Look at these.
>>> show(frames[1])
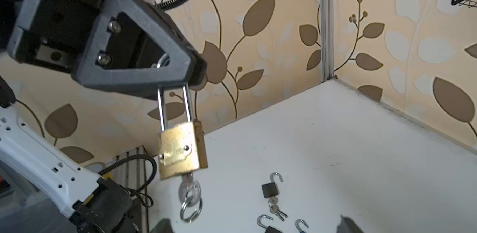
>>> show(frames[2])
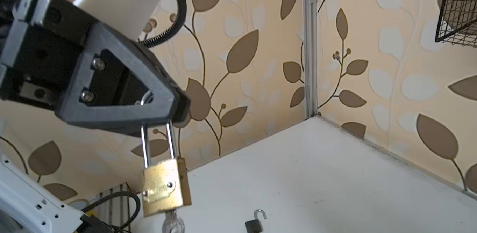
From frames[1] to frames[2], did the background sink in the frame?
yes
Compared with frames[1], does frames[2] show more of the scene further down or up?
up
